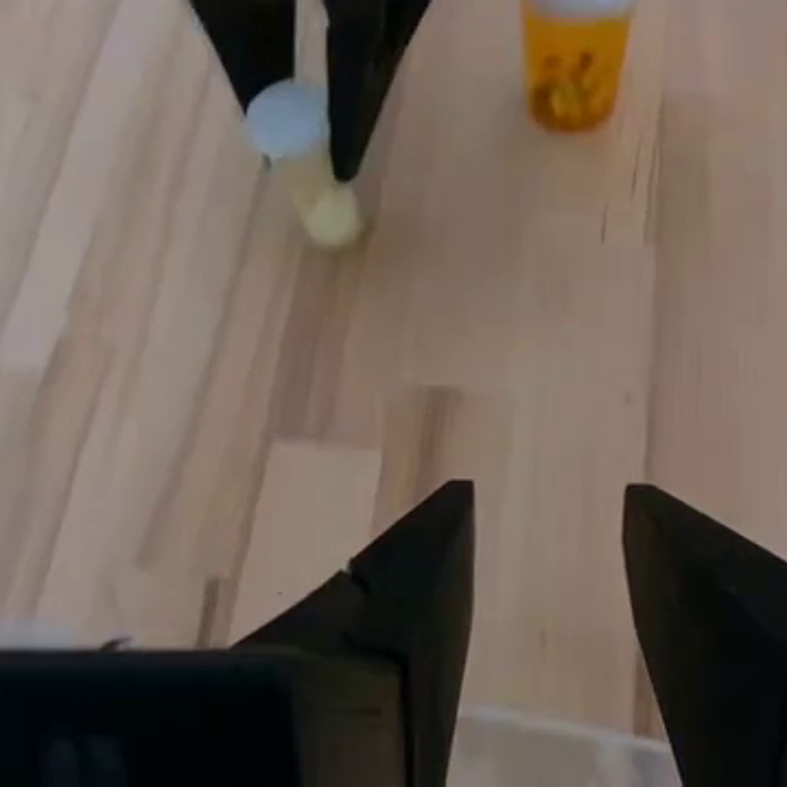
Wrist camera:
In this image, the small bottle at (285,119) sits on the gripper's left.
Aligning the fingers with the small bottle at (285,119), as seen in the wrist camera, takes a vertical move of 2.5 inches up.
